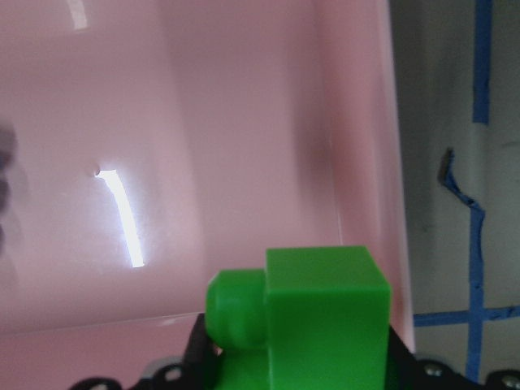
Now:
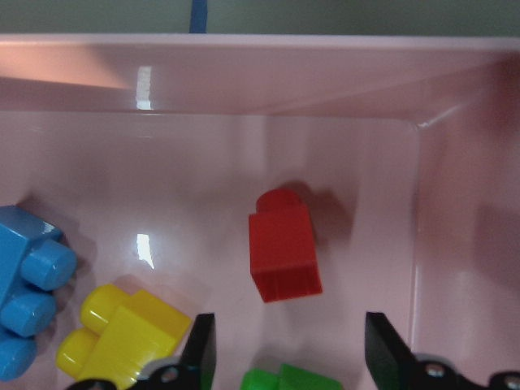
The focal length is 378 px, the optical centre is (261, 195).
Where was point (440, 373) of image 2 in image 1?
on the gripper
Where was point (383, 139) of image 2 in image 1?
out of view
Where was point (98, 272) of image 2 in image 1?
[28, 165]
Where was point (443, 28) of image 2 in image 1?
out of view
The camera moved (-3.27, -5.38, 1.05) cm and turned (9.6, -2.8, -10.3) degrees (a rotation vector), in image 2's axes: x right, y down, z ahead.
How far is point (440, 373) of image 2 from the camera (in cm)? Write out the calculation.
Match in image 1: it moves with the camera, so can't triangulate
Depth by eye ≈ 10.6 cm
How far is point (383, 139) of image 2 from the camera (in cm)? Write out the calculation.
Match in image 1: out of view, so can't triangulate
Depth by eye ≈ 22.7 cm
